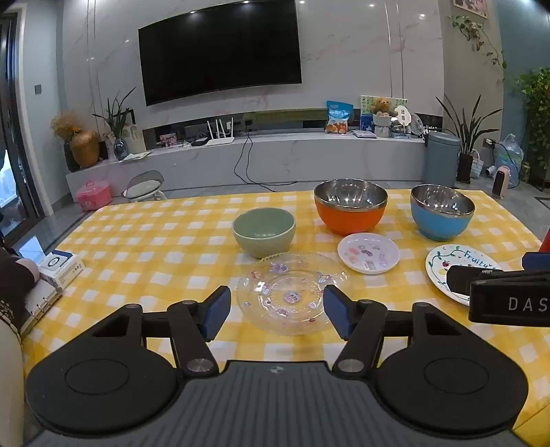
the depth at the surface at (211, 58), in m? Return JSON. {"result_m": 1.41}
Verify: the surface at (173, 37) has smaller depth from the camera than the surface at (166, 216). Return JSON. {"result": false}
I want to know how far the surface at (444, 158) is from the camera. Measure in m. Return JSON. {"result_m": 1.30}
Based on this photo, what's the distance between the surface at (316, 308) and the surface at (173, 37), in m? Return JSON. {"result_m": 1.92}
Could you work out the distance between the surface at (79, 102) and the surface at (444, 158), in m? Return JSON. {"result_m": 2.94}
Report the point-to-point distance between the surface at (166, 216) and the surface at (211, 58). Measure in m. Return JSON. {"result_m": 1.44}
Estimate the camera's range to the surface at (316, 308). Measure in m. Return JSON. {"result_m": 0.29}
